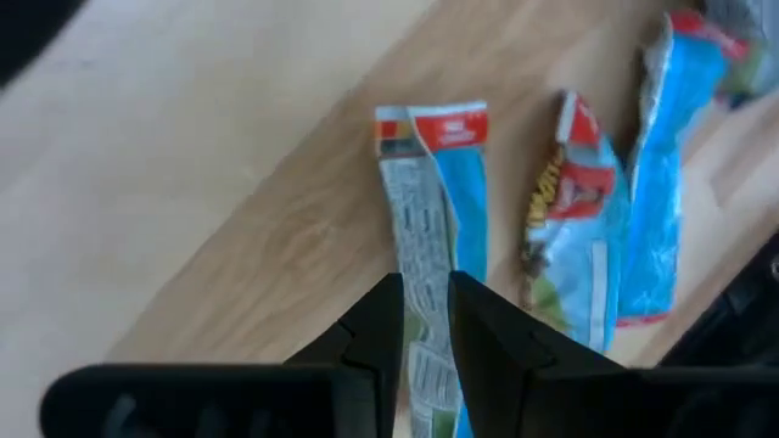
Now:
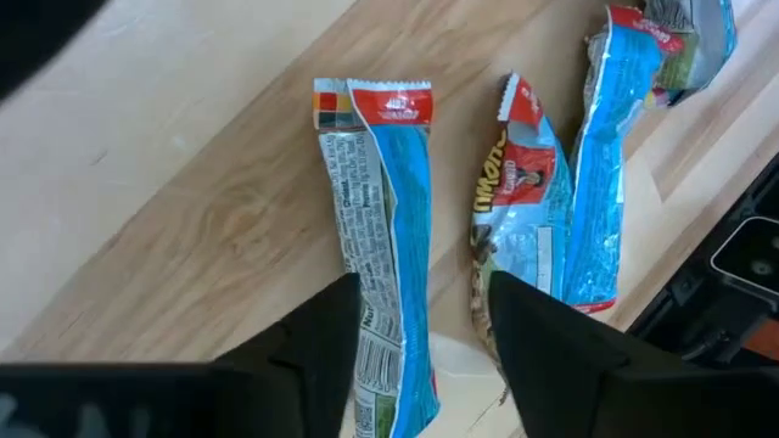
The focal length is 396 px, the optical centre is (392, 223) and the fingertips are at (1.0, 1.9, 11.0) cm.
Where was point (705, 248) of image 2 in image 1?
[765, 253]
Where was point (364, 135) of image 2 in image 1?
[424, 160]
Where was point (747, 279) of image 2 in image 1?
out of view
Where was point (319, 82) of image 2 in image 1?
[381, 111]
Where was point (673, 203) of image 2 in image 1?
[731, 208]
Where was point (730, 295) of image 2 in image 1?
out of view
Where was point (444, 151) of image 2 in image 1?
[496, 166]
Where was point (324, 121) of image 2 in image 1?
[385, 148]
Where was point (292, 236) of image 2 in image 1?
[350, 256]
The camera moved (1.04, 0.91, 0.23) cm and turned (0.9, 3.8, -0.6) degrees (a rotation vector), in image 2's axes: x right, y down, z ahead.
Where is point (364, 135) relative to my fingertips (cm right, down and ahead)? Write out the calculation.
Same point in image 1: (424, 160)
Lens distortion: small
Without the rotation = (424, 160) rotated by (-0.9, -3.8, 0.6) degrees = (398, 167)
Parallax in x = 398 − 364 = 34 px
Pixels from centre = 398 − 392 = 6 px
Depth = (focal length × move right − pixels from centre × move ahead) ÷ parallax = (396 × 1.04 − 6 × 0.23) ÷ 34 = (411.84 − 1.38) ÷ 34 = 410.46 ÷ 34 = 12.1 cm
Right of the camera = (x − centre x) × depth ÷ focal length = (364 − 392) × 12.1 ÷ 396 = -0.9 cm
Down from the camera = (y − centre y) × depth ÷ focal length = (135 − 223) × 12.1 ÷ 396 = -2.7 cm
Offset = (right, down, depth) − fingertips = (-0.9, -2.7, 12.1) − (1.0, 1.9, 11.0) = (-1.9, -4.6, 1.1) cm
Is that point where the fingertips would close? no
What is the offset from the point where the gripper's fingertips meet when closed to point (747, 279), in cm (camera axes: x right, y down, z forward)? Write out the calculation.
Same point in image 1: out of view, so can't triangulate
Estimated depth ≈ 21.9 cm
Right of the camera ≈ 20.0 cm
Down from the camera ≈ 3.1 cm
Offset = (right, down, depth) − fingertips = (20.0, 3.1, 21.9) − (1.0, 1.9, 11.0) = (19.0, 1.2, 10.9) cm
Is that point where the fingertips would close? no
